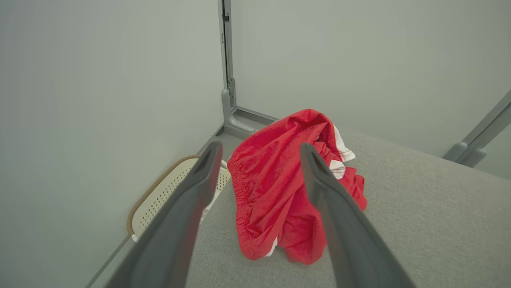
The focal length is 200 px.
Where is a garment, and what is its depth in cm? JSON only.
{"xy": [275, 188], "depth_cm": 25.2}
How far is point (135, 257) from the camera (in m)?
0.053
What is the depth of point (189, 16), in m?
0.526
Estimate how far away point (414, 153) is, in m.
0.437
